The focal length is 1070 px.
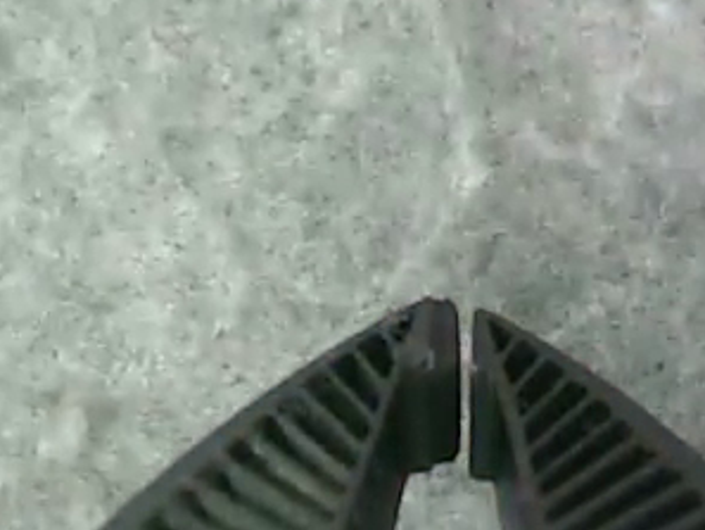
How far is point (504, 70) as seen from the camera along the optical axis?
149 millimetres

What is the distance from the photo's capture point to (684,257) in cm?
14.2

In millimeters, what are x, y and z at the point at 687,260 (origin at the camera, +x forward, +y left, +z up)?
(142, -45, 0)

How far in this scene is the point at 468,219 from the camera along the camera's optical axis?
0.485 ft

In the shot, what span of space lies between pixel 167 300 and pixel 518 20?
62 millimetres

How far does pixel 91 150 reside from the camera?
0.158m

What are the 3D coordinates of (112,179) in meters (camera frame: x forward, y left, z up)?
(0.157, 0.033, 0.012)

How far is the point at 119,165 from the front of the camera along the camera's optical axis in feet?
0.516

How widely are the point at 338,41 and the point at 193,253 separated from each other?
3.6 cm

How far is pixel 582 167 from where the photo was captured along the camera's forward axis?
146 millimetres

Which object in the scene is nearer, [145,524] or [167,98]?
[145,524]

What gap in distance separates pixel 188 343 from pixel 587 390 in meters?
0.061

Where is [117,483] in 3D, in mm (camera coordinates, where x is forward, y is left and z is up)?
(154, 30, -29)

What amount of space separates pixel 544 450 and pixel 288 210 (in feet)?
0.192

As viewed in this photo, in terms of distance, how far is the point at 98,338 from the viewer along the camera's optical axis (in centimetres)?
15.6

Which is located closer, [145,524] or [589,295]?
[145,524]

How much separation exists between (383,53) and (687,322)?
57 mm

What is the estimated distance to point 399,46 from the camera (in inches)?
5.96

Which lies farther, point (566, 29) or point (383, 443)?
point (566, 29)

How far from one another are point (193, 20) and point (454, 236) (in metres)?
0.049

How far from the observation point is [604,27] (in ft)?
0.480
